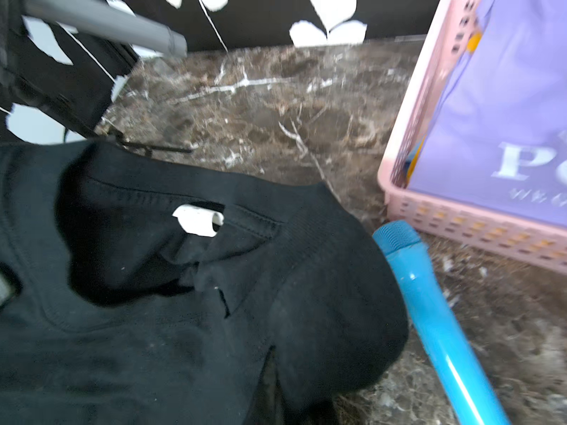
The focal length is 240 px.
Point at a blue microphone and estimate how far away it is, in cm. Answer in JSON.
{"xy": [463, 378], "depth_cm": 18.7}
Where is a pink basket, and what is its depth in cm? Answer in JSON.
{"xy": [512, 241], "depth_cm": 20.3}
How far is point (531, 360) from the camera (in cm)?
20.3
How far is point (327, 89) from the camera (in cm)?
38.2
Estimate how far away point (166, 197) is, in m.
0.134
